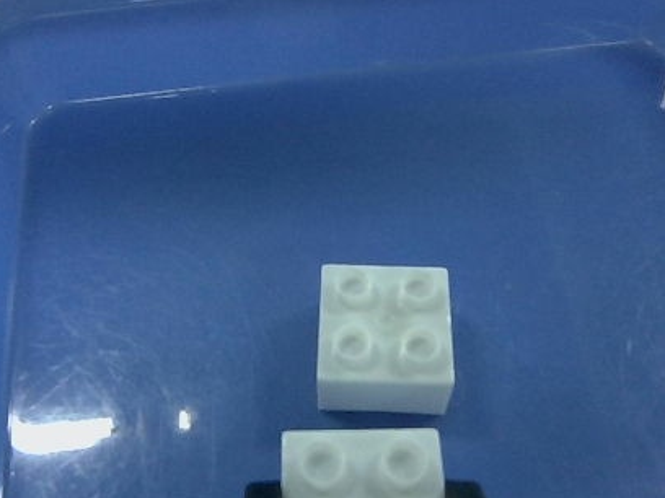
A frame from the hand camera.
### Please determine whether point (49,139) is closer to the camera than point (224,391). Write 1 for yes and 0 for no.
0

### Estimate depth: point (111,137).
0.243 meters.

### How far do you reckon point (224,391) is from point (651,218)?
0.134 meters.

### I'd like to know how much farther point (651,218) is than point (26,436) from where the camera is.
0.039 meters.

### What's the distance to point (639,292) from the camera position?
0.214 meters.

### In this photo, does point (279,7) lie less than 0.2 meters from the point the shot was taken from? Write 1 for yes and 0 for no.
0

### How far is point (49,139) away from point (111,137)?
0.020 meters.

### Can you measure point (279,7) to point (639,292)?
0.138 meters.

